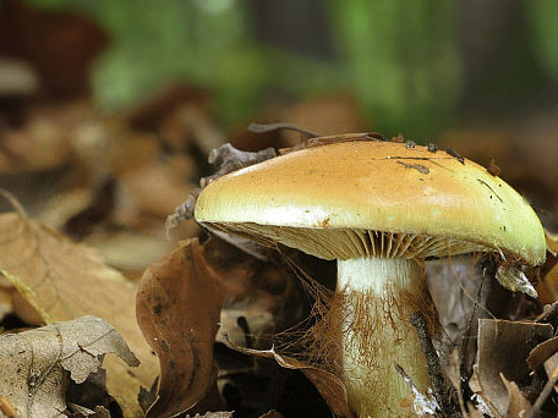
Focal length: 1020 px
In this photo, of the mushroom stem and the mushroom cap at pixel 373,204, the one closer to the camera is the mushroom cap.
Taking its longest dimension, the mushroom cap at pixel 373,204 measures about 6.8 cm.
